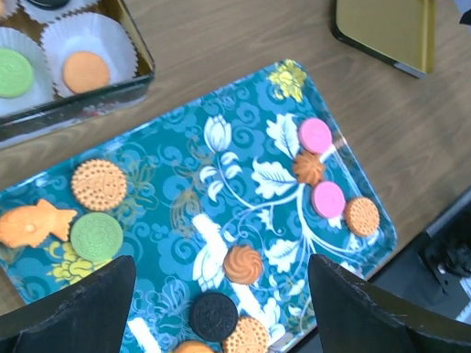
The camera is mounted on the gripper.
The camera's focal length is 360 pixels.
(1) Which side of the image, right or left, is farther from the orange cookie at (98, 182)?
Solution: Right
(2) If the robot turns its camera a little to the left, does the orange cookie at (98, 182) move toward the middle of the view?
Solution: Yes
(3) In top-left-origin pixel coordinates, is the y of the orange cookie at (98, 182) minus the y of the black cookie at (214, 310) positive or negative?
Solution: Negative
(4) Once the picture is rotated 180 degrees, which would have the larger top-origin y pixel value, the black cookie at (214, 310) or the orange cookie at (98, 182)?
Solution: The orange cookie
